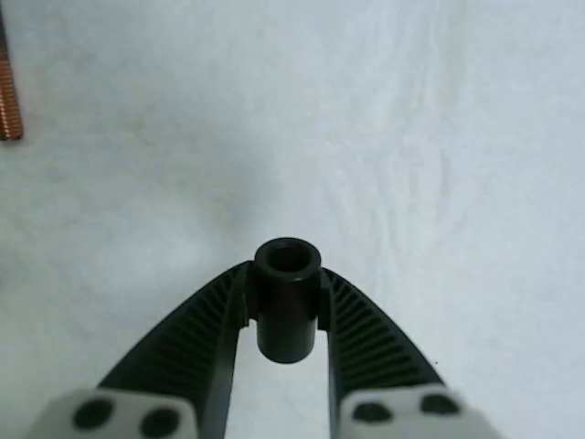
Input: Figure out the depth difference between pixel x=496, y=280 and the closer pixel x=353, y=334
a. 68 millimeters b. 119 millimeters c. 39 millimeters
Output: a.
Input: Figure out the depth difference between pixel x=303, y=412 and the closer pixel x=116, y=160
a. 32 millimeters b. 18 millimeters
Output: a.
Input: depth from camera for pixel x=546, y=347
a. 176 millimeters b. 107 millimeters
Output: a.
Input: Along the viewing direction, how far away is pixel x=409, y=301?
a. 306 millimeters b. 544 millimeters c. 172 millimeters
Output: c.
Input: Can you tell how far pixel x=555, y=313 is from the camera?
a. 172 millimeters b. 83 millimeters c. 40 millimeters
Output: a.
